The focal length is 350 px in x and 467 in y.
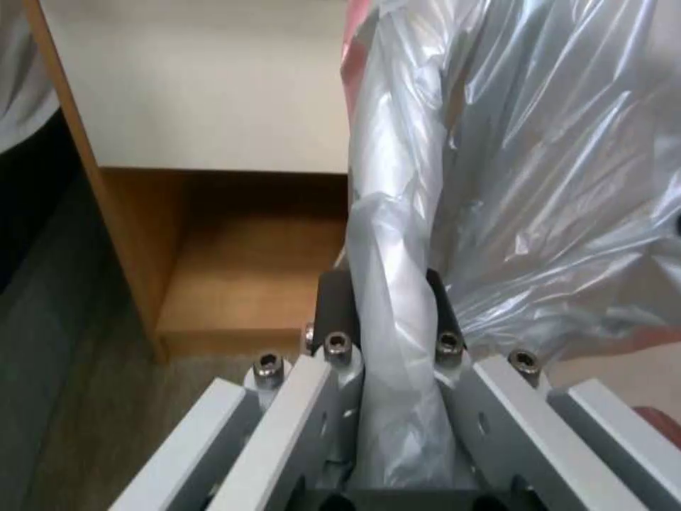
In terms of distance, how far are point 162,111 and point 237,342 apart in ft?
0.97

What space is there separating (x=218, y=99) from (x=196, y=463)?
293mm

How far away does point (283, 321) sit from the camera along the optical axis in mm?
528

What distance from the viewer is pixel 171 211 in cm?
53.8

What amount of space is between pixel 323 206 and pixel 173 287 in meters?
0.29

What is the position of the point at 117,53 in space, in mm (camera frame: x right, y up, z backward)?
(-188, 126, -287)

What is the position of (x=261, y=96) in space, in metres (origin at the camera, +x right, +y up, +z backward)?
(-0.073, 0.108, -0.315)

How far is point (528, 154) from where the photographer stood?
0.546 ft

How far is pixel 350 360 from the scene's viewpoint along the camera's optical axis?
0.328 ft

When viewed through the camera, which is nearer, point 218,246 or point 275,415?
point 275,415

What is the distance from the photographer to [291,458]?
68 mm

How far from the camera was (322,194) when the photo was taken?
697mm

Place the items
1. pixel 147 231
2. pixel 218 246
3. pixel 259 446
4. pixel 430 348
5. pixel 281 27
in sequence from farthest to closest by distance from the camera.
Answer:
pixel 218 246
pixel 147 231
pixel 281 27
pixel 430 348
pixel 259 446

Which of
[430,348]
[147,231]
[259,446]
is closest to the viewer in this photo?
[259,446]

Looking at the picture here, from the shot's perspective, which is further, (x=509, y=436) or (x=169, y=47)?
(x=169, y=47)

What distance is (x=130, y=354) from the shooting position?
550 millimetres

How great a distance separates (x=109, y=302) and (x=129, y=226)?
0.24 meters

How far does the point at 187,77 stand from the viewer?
30.1 centimetres

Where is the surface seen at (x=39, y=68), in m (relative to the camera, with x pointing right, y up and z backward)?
(-0.314, 0.145, -0.356)

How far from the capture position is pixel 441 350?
98 mm

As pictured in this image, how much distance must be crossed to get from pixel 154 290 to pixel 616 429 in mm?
532

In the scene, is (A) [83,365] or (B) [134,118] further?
(A) [83,365]

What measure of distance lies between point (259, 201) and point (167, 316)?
0.766 feet
